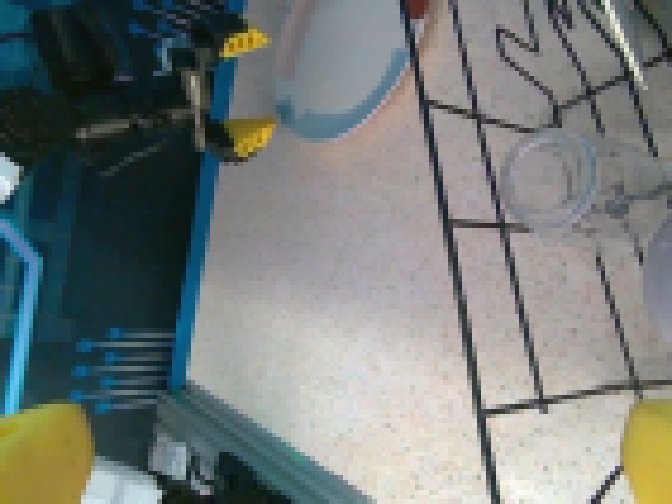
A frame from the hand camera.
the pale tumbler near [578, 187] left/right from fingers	11.7cm to the right.
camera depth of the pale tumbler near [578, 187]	27.6cm.
